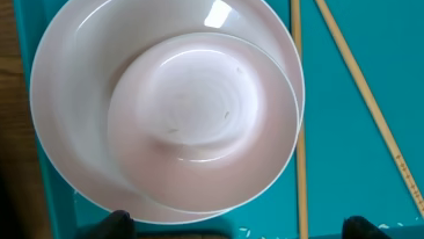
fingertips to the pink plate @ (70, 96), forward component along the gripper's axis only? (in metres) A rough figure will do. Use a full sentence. In the pointing direction, the distance still to close between the jaws and the pink plate @ (70, 96) is 0.16 metres.
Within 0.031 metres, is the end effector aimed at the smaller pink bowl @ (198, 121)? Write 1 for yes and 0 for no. 0
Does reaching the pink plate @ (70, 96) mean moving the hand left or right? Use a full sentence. To reach the pink plate @ (70, 96), the hand has to go left.
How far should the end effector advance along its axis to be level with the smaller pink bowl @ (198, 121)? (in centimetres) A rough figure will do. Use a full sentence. In the gripper's forward direction, the gap from the tips to the smaller pink bowl @ (198, 121) measures 17 centimetres.
